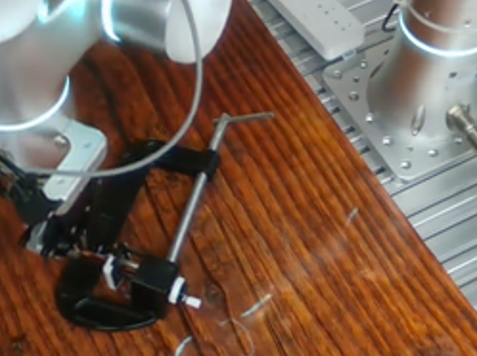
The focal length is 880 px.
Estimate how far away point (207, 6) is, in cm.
73.6
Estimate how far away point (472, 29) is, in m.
1.07
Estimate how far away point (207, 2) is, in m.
0.73
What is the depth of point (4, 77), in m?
0.72
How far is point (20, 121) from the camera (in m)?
0.77
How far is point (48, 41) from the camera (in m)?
0.72
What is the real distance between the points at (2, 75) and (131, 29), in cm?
11.7
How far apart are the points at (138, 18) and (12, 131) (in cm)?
15.4
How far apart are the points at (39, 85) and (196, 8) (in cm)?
14.8
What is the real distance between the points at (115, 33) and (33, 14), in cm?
9.7
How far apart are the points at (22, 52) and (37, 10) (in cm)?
3.6
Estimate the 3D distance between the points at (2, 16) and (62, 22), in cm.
7.0
